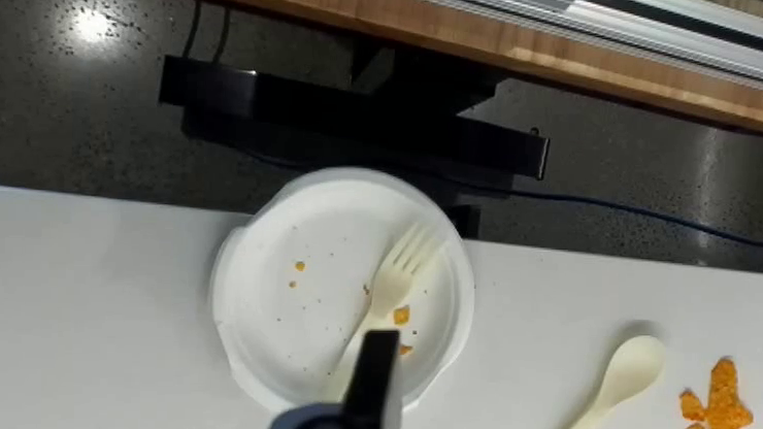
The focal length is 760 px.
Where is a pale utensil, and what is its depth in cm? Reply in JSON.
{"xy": [419, 245], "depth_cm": 45.2}
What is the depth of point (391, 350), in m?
0.146
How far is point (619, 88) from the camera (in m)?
0.537
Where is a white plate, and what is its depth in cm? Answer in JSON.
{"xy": [286, 310], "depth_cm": 44.1}
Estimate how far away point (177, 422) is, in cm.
43.1
